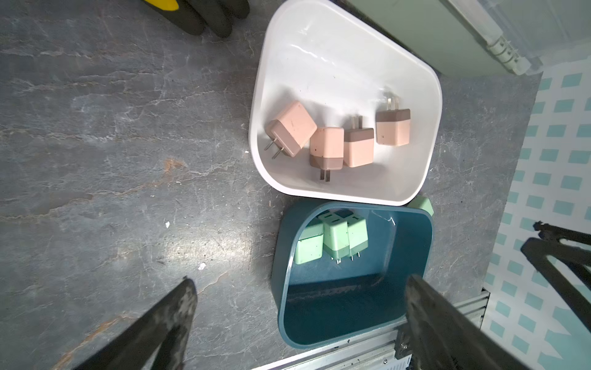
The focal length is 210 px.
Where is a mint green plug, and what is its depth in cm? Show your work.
Location: (335, 243)
Edges: (323, 239), (348, 235)
Size in the image = √((348 - 323)² + (239 - 235)²) = 25 px
Real size ≈ 3.5 cm
Distance from the camera = focal length · real size / size in the image = 210 · 3.5 / 25 = 29.4 cm
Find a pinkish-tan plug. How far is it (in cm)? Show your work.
Location: (290, 130)
Edges: (275, 118), (301, 148)
Size in the image = √((301 - 275)² + (148 - 118)²) = 40 px
Real size ≈ 4.2 cm
Distance from the camera = focal length · real size / size in the image = 210 · 4.2 / 40 = 22.1 cm
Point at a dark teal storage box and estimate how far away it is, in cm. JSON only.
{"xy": [335, 301], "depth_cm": 31.2}
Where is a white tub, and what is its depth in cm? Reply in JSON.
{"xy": [329, 64], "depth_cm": 25.7}
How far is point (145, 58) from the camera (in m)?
0.184
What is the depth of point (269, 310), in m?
0.283
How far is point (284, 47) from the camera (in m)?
0.230
